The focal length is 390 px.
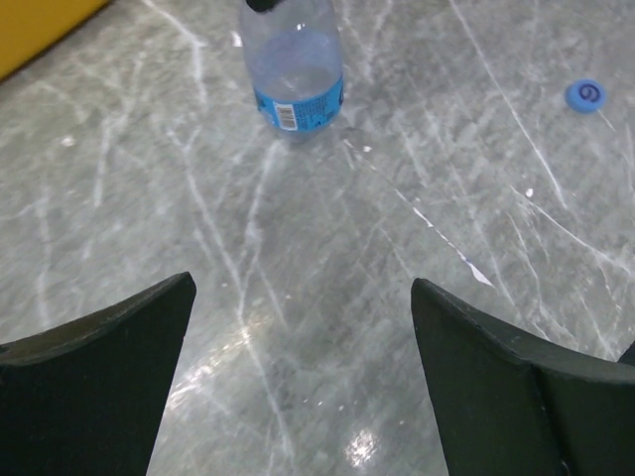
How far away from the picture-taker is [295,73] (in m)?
0.254

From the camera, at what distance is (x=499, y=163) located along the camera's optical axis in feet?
1.098

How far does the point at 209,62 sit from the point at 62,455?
35.3cm

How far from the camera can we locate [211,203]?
32.0cm

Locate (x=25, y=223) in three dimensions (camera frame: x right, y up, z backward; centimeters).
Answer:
(-23.7, 1.4, -31.2)

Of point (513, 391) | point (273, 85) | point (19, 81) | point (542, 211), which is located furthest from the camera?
point (19, 81)

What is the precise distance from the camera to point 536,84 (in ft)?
1.171

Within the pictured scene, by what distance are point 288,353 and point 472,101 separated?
273 mm

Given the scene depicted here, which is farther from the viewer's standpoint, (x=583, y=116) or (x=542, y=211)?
(x=583, y=116)

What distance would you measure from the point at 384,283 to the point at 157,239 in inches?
7.26

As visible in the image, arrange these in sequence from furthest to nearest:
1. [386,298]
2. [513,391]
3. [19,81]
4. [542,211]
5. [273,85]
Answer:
[19,81]
[542,211]
[386,298]
[273,85]
[513,391]

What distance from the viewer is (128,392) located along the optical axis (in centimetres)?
10.0

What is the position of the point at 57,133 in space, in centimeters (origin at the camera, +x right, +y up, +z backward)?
(-22.6, 9.3, -33.5)

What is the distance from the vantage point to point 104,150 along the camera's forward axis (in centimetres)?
33.1

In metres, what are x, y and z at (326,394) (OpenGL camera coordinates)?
(0.008, -0.112, -0.283)

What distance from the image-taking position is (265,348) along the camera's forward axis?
0.952 ft

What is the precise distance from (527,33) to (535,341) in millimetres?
394

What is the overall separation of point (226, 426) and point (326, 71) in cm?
25.7

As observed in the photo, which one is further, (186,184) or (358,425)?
(186,184)

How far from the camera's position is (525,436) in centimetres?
7.3

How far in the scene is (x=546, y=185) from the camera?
0.330 meters

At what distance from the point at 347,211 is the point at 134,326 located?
0.766 feet

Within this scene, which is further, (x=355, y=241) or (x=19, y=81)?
(x=19, y=81)
